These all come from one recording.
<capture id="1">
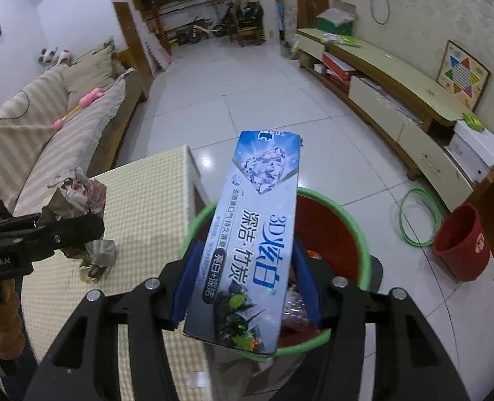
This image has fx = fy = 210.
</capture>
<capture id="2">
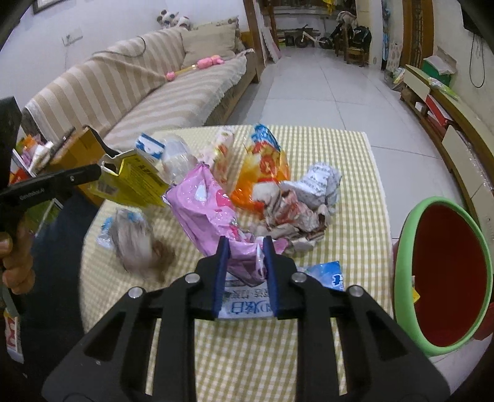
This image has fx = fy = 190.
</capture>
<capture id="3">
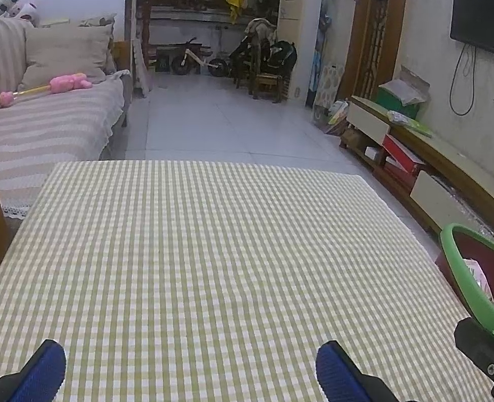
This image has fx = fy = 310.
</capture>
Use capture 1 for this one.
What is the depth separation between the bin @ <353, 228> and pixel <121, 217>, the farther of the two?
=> From the viewpoint, pixel <121, 217> is farther than the bin @ <353, 228> by approximately 104 mm.
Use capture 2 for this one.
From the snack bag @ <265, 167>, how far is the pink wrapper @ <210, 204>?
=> The 3D distance between the snack bag @ <265, 167> and the pink wrapper @ <210, 204> comes to 120 mm.
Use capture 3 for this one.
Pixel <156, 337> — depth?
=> The range from the camera to pixel <156, 337> is 215 mm.
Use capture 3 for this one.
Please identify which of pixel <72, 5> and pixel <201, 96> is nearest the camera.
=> Of pixel <201, 96> and pixel <72, 5>, the one nearer the lens is pixel <72, 5>.
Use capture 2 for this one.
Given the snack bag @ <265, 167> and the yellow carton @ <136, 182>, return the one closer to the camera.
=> Comparing the snack bag @ <265, 167> and the yellow carton @ <136, 182>, the smaller distance from the camera belongs to the yellow carton.
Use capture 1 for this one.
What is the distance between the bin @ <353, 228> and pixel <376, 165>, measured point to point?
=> The straight-line distance between the bin @ <353, 228> and pixel <376, 165> is 838 mm.
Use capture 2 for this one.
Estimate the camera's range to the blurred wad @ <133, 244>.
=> From where the picture was taken, the blurred wad @ <133, 244> is about 205 mm away.
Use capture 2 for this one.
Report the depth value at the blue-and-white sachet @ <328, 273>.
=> The camera is separated from the blue-and-white sachet @ <328, 273> by 162 mm.
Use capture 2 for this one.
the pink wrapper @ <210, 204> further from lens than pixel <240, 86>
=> No
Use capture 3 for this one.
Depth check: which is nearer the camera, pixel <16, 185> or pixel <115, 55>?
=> Measured from the camera, the closer of pixel <16, 185> and pixel <115, 55> is pixel <16, 185>.
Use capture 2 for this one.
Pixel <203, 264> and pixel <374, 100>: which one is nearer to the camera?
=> Of pixel <374, 100> and pixel <203, 264>, the one nearer the lens is pixel <203, 264>.
